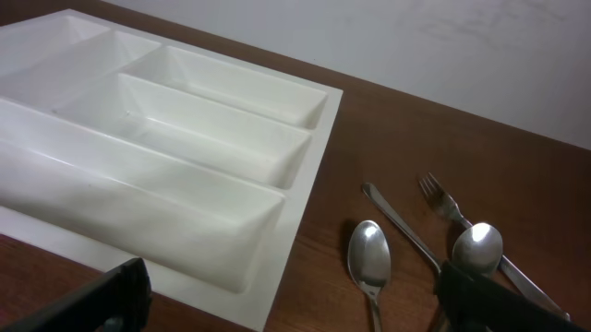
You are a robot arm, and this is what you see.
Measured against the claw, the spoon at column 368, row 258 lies right.
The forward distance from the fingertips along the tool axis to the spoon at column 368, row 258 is 5.1 inches.
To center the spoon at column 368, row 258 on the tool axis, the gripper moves 2.5 inches right and 4.3 inches down.
